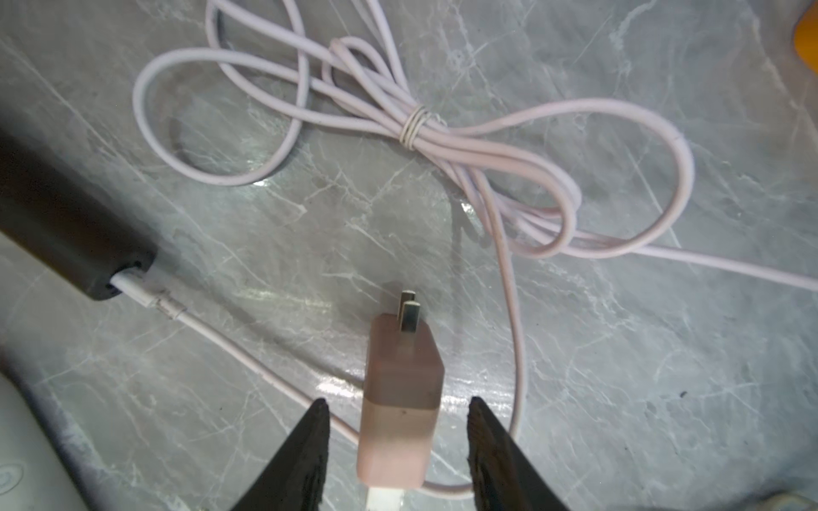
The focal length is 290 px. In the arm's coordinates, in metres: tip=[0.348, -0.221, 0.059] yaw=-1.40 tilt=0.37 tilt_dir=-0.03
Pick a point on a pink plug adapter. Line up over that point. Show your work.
Pink plug adapter: pixel (402, 376)
Going straight down, the gripper lands at: (400, 410)
Error right in the image ≈ 0.001 m
Error up in the image ≈ 0.011 m
Image right, in the arm's axes = (cos(yaw), sin(yaw)) = (cos(-1.40), sin(-1.40)) = (0.170, -0.985)
Image up, in the arm's axes = (-sin(yaw), cos(yaw)) = (0.985, 0.170)
Move = error right · image right + error up · image up = 0.001 · (0.170, -0.985) + 0.011 · (0.985, 0.170) = (0.011, 0.001) m
Goal = tip + move = (0.348, -0.221) + (0.011, 0.001) = (0.359, -0.220) m
Distance to move = √(0.011² + 0.001²) = 0.011 m
Lined up already (within 0.02 m)? 0.011 < 0.02, so yes
